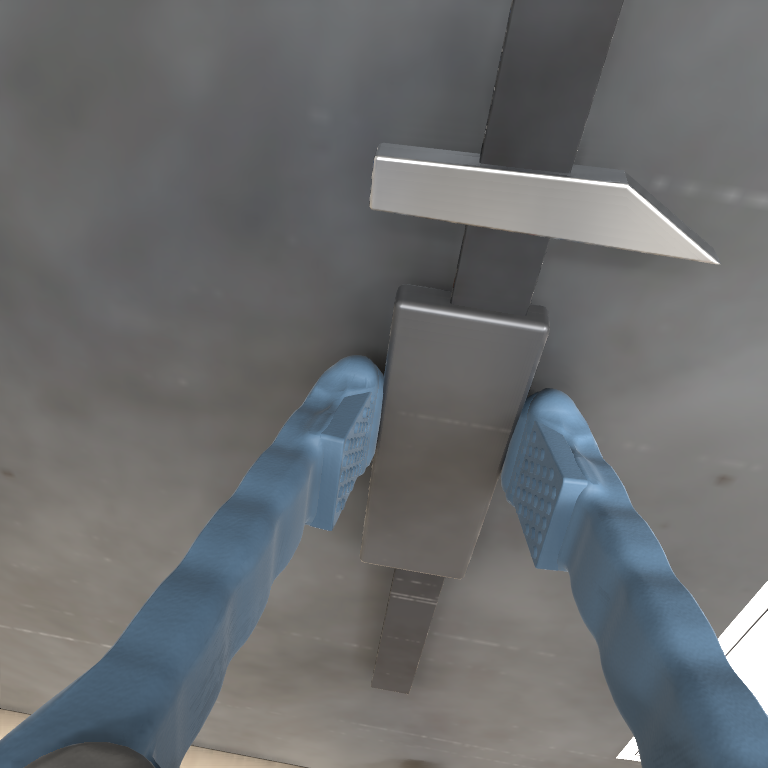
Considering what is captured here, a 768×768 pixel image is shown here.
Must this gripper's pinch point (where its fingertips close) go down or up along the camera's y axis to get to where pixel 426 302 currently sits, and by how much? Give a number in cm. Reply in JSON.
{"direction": "up", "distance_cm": 3.1}

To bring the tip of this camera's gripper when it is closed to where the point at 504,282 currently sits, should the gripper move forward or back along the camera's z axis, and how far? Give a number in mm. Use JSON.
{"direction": "back", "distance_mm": 33}

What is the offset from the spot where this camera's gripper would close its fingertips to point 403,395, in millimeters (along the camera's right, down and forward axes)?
(-12, -9, -11)

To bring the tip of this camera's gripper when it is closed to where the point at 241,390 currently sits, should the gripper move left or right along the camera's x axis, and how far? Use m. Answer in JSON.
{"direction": "left", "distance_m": 0.060}

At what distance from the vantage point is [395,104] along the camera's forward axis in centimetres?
13.3

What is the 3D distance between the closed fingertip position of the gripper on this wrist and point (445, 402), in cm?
1.3

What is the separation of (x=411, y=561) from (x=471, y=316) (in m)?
0.102

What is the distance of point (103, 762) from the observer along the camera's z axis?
0.219 ft

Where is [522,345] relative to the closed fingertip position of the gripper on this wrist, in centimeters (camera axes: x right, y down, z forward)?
(1.6, -2.1, -2.6)

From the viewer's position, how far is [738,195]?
0.444 ft

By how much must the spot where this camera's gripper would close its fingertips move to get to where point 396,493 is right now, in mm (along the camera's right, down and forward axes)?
(-13, 21, 16)

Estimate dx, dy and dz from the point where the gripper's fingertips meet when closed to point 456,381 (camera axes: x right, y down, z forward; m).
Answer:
(0.001, -0.013, -0.016)

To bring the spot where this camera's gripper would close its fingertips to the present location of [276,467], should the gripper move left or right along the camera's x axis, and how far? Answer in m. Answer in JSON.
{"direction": "left", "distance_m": 0.038}

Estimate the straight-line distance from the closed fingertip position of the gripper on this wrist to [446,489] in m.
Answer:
0.023

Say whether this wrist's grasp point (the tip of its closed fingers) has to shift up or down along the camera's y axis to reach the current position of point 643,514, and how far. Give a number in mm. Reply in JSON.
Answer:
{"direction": "down", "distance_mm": 31}

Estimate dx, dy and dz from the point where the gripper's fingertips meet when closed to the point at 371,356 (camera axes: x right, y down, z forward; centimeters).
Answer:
(-2.0, -2.0, 0.2)

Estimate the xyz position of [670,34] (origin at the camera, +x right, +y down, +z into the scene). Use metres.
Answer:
(0.053, -0.065, 0.118)

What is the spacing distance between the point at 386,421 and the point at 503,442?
32 millimetres

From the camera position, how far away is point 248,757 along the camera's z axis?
1.347 feet

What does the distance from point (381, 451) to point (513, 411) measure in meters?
0.040
